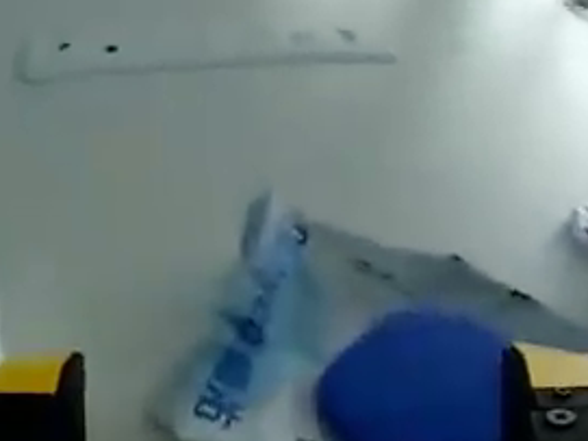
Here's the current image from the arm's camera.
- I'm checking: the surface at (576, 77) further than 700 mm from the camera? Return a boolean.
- false
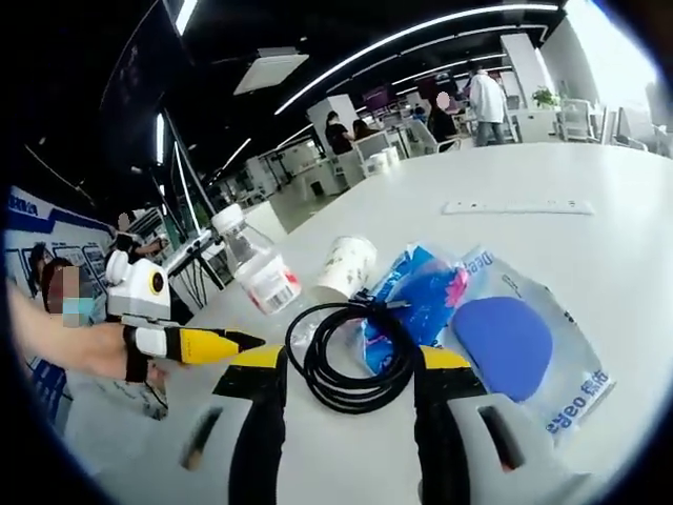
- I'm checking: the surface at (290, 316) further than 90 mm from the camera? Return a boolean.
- true
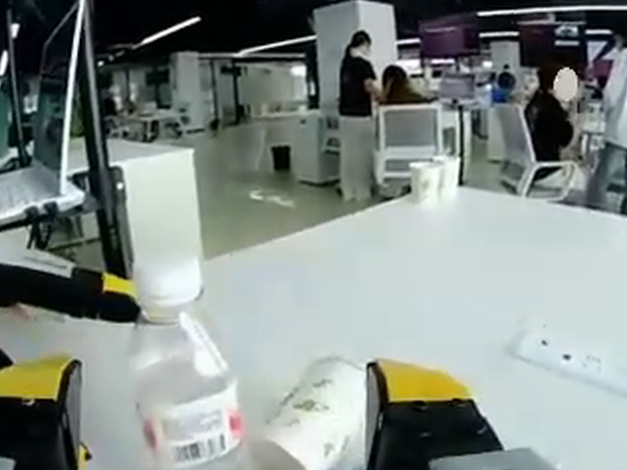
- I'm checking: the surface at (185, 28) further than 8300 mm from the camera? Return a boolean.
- false
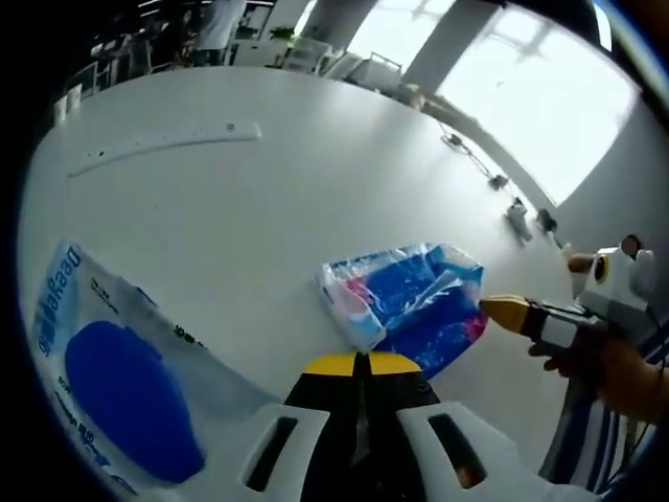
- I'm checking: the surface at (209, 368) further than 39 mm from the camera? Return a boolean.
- true
